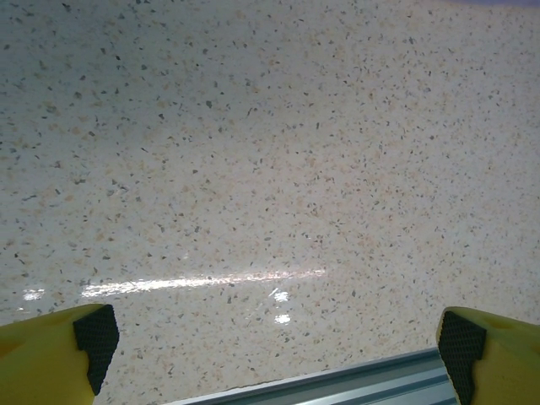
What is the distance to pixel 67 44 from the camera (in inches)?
6.26

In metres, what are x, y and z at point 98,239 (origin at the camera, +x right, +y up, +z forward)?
(-0.094, -0.020, 0.180)

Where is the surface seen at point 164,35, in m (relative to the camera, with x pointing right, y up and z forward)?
(-0.057, 0.089, 0.174)

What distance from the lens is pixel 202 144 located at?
0.19 meters

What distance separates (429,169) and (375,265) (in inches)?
3.48

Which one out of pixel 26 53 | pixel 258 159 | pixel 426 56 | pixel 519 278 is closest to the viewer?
pixel 26 53

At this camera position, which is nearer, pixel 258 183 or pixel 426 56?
pixel 258 183

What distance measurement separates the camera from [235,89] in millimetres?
193

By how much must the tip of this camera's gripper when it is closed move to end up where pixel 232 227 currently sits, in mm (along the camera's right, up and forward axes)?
(-25, 18, 114)

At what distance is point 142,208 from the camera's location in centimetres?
18.5

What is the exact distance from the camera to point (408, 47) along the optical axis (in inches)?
9.17

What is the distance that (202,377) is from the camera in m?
0.22

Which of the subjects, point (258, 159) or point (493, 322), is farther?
point (258, 159)

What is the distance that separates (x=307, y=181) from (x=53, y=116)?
149 mm

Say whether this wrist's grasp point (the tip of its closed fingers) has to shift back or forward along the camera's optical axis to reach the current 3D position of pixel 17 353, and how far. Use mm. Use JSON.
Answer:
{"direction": "back", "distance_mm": 29}

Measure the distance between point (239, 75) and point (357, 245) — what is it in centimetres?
14.6

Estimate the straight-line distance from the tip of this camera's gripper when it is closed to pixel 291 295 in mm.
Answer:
145

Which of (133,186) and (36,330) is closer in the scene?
(36,330)

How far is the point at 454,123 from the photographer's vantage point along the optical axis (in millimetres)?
262

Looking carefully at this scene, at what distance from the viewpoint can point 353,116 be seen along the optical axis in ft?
0.74

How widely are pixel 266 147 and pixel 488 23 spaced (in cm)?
21.2

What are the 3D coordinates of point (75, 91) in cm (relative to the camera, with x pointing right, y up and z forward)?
(-9.8, 5.6, 16.4)

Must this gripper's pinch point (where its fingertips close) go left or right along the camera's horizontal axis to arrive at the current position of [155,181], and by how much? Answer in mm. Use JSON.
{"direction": "left", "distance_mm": 66}

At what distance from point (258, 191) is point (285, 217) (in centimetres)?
2.7

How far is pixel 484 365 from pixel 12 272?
0.20 metres

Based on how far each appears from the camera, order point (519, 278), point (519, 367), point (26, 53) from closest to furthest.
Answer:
point (519, 367)
point (26, 53)
point (519, 278)

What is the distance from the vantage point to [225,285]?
213mm
